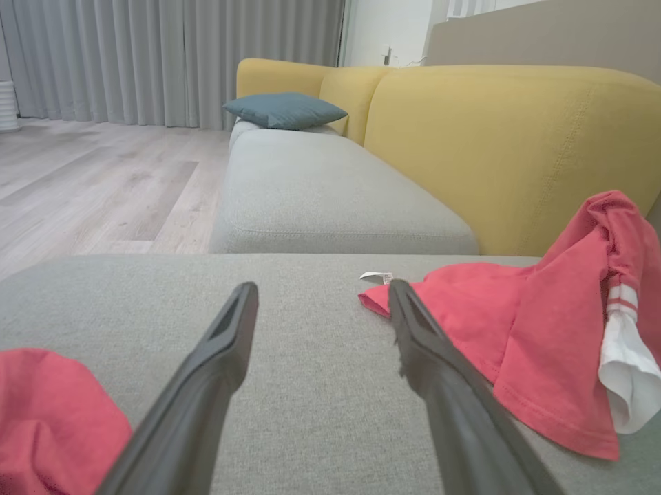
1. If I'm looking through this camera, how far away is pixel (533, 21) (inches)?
41.9 in
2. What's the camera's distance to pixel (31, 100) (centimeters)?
298.5 cm
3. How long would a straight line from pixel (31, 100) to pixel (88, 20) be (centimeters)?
91.5 cm
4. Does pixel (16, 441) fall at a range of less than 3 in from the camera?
no
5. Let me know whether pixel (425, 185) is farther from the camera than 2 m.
no
